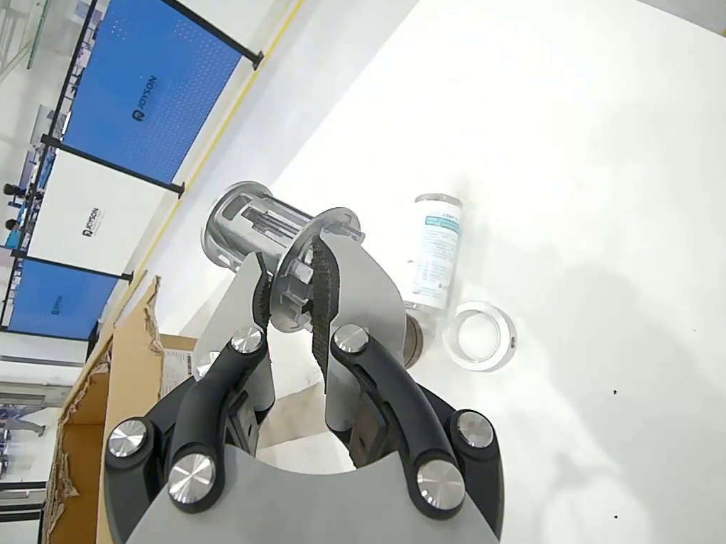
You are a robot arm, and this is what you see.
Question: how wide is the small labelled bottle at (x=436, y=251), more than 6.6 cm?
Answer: no

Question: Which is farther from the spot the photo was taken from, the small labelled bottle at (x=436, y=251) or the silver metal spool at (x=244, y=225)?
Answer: the small labelled bottle

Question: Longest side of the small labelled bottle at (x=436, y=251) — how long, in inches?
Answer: 3.6 in

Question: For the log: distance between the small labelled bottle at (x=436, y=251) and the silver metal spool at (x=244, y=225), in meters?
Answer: 0.159 m

